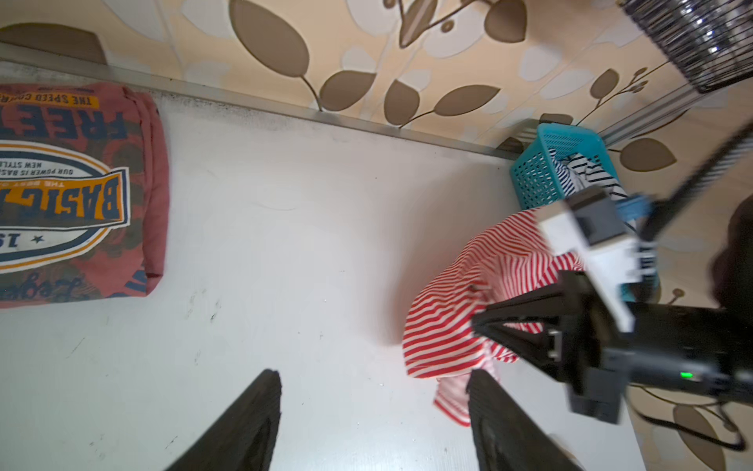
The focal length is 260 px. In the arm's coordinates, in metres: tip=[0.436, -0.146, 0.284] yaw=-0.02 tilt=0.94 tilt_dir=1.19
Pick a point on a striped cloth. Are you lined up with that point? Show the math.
Striped cloth: at (443, 308)
Where the gripper would land, going straight down: (275, 361)
Gap right in the picture ≈ 0.169 m
Gap up in the picture ≈ 0.054 m
Picture right, in the arm's axes = (cos(yaw), sin(yaw)) = (cos(-0.02), sin(-0.02)) = (1.000, -0.020)
Picture up, in the arm's axes = (-sin(yaw), cos(yaw)) = (0.020, 1.000)
Move = gap right · picture right + gap up · picture up = 0.169 · (1.000, -0.020) + 0.054 · (0.020, 1.000) = (0.170, 0.051) m
Target = tip + move = (0.436, -0.146) + (0.170, 0.051) = (0.606, -0.095) m
Length of the move = √(0.170² + 0.051²) = 0.177 m
Lined up (within 0.02 m)? 0.177 ≥ 0.02, so no
